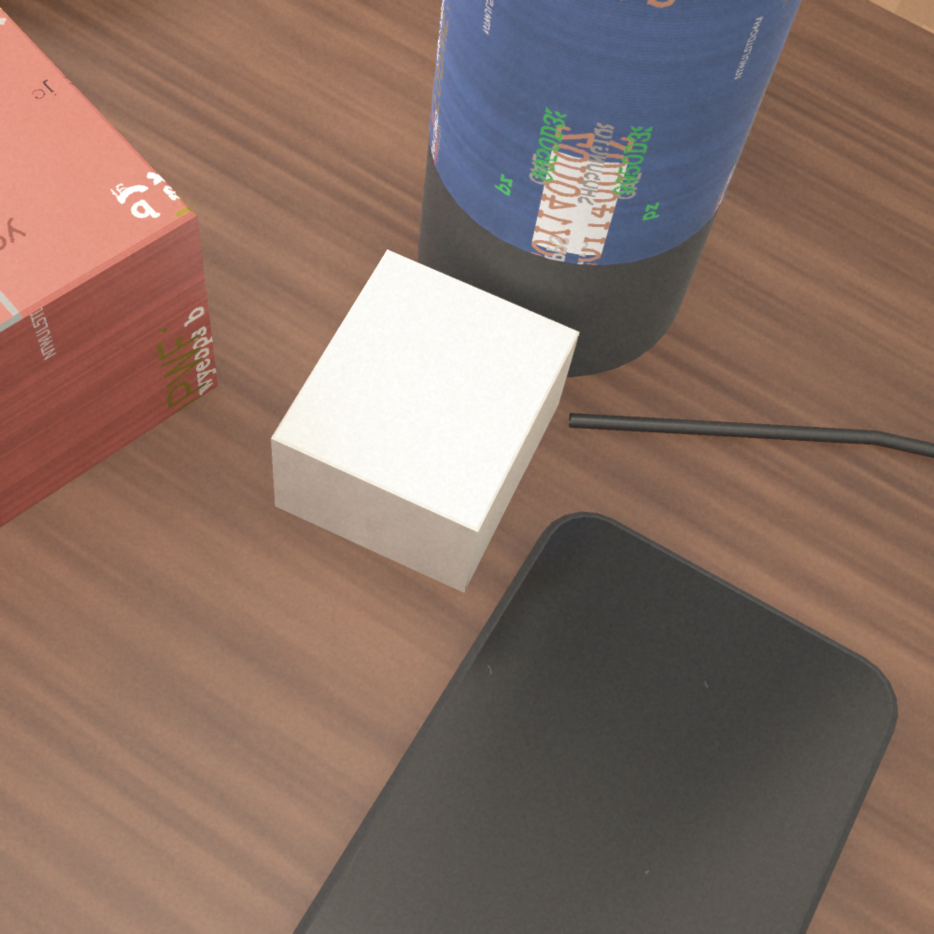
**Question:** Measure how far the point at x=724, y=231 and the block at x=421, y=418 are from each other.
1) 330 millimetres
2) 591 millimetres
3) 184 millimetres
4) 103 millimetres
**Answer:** 4)

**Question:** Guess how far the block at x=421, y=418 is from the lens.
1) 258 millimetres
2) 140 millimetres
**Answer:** 1)

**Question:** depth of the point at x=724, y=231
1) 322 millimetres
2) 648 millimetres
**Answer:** 1)

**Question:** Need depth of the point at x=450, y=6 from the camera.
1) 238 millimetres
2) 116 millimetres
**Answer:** 1)

